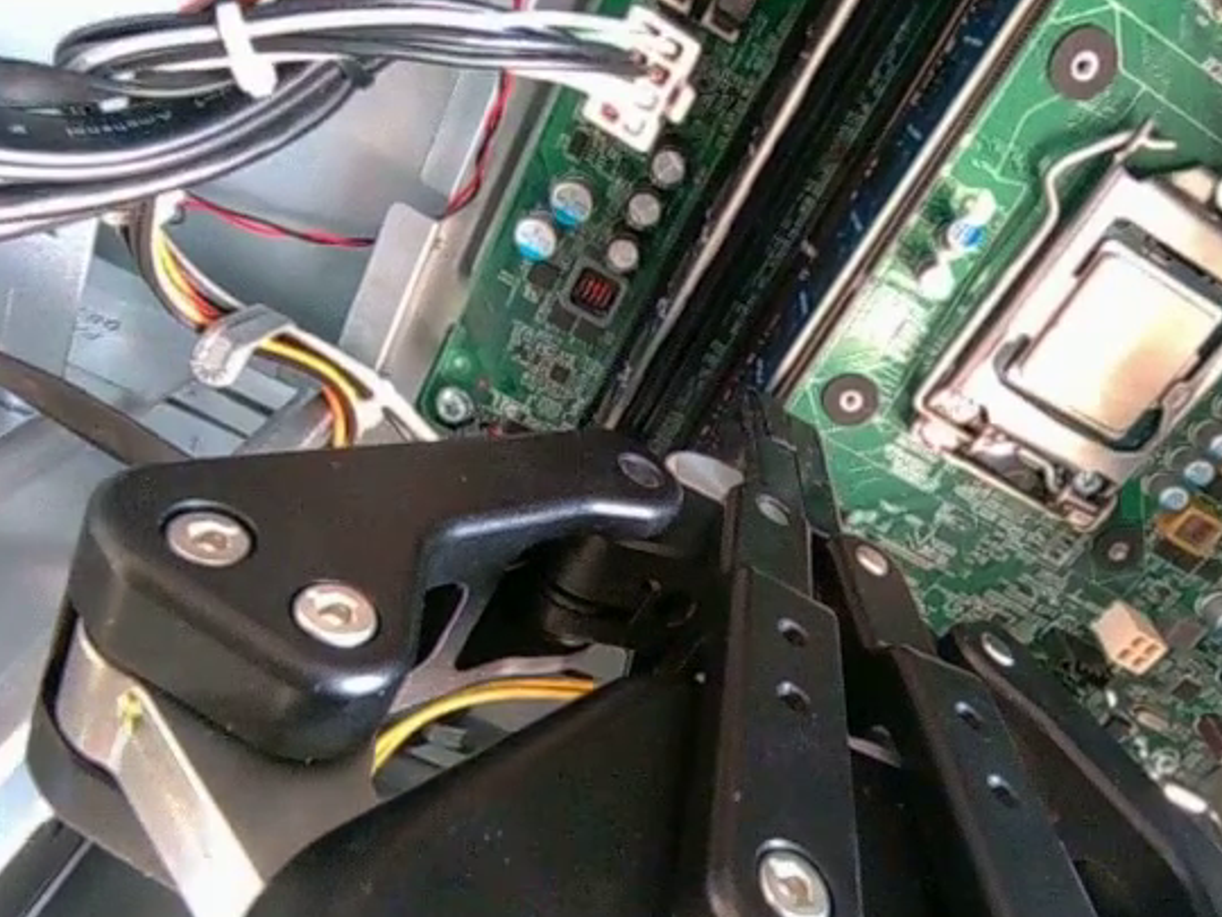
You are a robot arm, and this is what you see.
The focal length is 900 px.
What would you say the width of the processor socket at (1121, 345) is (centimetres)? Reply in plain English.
I'd say 6.7 cm.

